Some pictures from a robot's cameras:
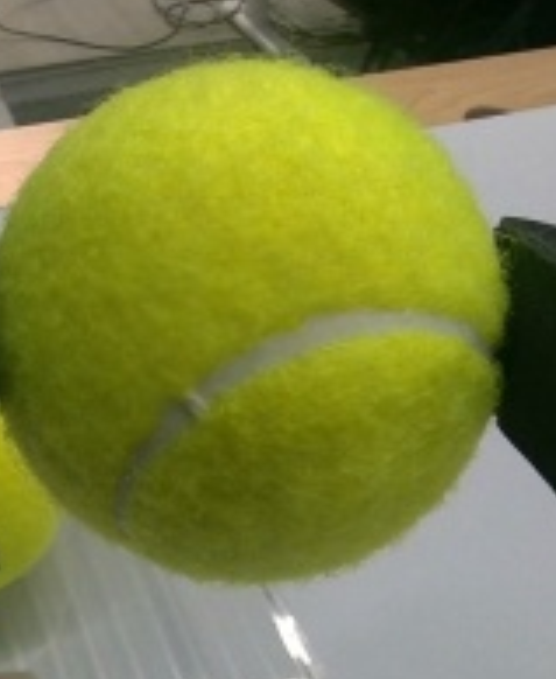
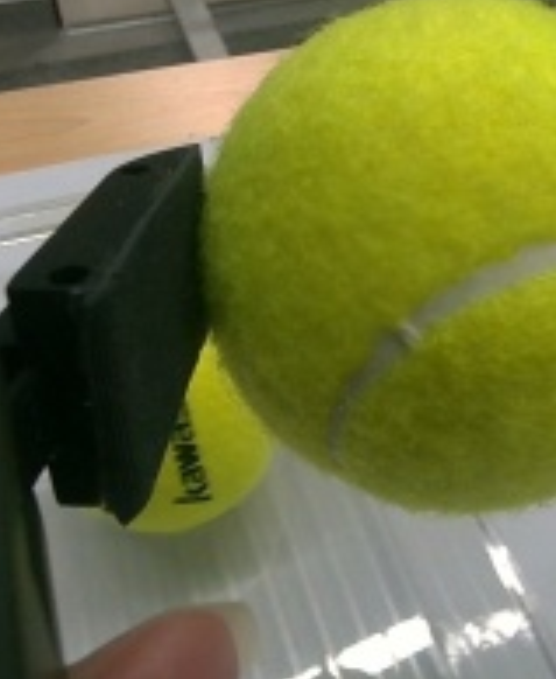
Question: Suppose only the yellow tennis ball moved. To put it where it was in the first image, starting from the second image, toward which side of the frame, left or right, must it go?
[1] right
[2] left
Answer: 2

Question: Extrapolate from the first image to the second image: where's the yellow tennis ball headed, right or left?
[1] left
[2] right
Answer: 2

